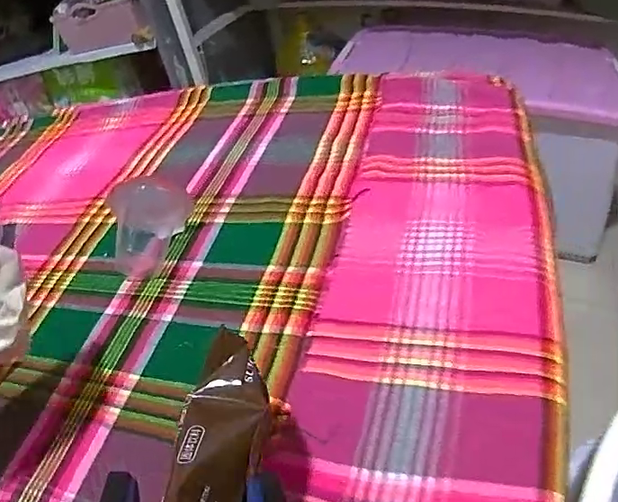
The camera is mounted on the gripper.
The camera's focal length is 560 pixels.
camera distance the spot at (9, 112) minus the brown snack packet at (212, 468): 1203mm
